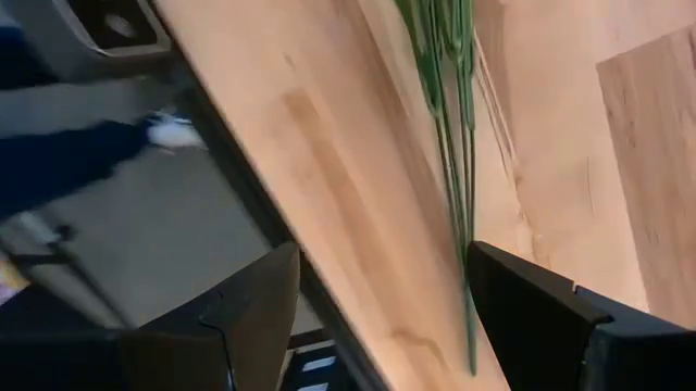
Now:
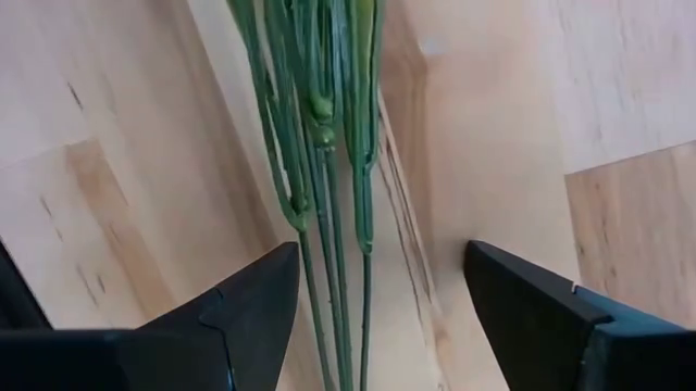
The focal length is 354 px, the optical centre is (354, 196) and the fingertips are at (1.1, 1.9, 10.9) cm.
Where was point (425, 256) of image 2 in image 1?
[507, 129]
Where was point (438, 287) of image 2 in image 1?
[518, 145]
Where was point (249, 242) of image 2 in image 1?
[396, 132]
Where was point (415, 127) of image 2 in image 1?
[498, 49]
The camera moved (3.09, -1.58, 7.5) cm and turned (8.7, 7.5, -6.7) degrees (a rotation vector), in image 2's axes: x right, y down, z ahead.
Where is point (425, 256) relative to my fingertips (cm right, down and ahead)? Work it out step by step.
In image 1: (507, 129)
Lens distortion: small
Without the rotation = (507, 129) rotated by (-8.7, -7.5, 6.7) degrees = (456, 200)
Shift in y = 200 − 256 = -56 px
Pixels from centre = 200 − 196 = 4 px
Depth = (focal length × move down − pixels from centre × move ahead) / shift = (354 × (-1.58) − 4 × 7.5) / (-56) = (-559.32 − 30) / (-56) = -589.32 / (-56) = 10.5 cm
Right of the camera = (x − centre x) × depth / focal length = (425 − 354) × 10.5 / 354 = 2.1 cm
Down from the camera = (y − centre y) × depth / focal length = (256 − 196) × 10.5 / 354 = 1.8 cm
From the fingertips = (right, down, depth) − fingertips = (2.1, 1.8, 10.5) − (1.1, 1.9, 10.9) = (1.0, -0.1, -0.4) cm
Between the fingers? yes
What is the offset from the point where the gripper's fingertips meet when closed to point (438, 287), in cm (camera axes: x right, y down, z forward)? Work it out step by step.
In image 1: (518, 145)
Lens distortion: small
Without the rotation = (518, 145) rotated by (-8.7, -7.5, 6.7) degrees = (465, 216)
Shift in y = 216 − 287 = -71 px
Pixels from centre = 216 − 196 = 20 px
Depth = (focal length × move down − pixels from centre × move ahead) / shift = (354 × (-1.58) − 20 × 7.5) / (-71) = (-559.32 − 150) / (-71) = -709.32 / (-71) = 10.0 cm
Right of the camera = (x − centre x) × depth / focal length = (438 − 354) × 10.0 / 354 = 2.4 cm
Down from the camera = (y − centre y) × depth / focal length = (287 − 196) × 10.0 / 354 = 2.6 cm
From the fingertips = (right, down, depth) − fingertips = (2.4, 2.6, 10.0) − (1.1, 1.9, 10.9) = (1.3, 0.7, -0.9) cm
Between the fingers? yes
